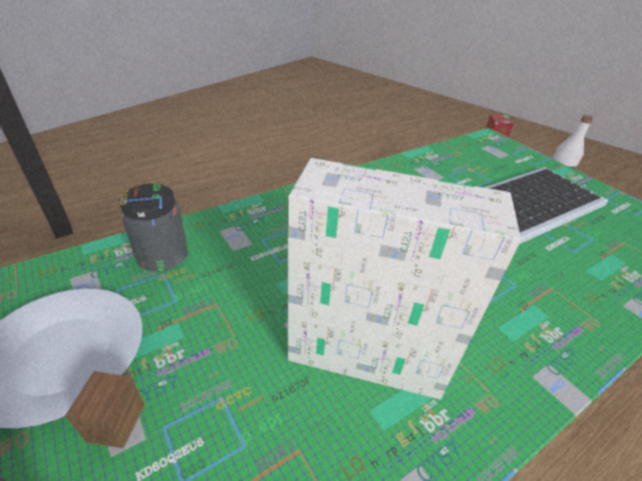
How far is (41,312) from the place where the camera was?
0.444 meters

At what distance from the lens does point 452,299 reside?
1.024ft

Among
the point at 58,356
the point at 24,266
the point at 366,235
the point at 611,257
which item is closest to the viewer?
the point at 366,235

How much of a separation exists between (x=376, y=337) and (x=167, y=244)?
0.289 m

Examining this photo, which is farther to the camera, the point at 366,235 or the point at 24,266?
the point at 24,266

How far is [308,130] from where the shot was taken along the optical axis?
9.040ft

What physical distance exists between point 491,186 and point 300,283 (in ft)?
1.658

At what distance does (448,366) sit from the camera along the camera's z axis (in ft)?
1.199

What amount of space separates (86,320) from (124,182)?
74.77 inches

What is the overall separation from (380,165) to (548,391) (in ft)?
1.597

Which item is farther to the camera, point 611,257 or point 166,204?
point 611,257

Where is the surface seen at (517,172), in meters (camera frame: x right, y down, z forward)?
(0.392, -0.135, 0.781)

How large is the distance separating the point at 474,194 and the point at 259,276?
0.310 metres

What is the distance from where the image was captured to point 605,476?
1.115m

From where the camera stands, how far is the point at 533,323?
0.487 meters

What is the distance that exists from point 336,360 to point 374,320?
0.081 meters

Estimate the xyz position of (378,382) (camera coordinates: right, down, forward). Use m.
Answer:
(0.061, 0.149, 0.410)

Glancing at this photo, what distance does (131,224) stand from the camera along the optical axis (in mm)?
464

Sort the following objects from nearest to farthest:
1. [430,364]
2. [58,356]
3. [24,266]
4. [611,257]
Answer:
[430,364]
[58,356]
[24,266]
[611,257]

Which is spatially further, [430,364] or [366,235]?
[430,364]

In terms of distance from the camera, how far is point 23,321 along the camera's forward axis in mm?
434

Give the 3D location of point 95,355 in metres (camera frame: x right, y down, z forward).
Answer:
(-0.239, 0.122, 0.415)

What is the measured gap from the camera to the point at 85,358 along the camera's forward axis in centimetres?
41.2
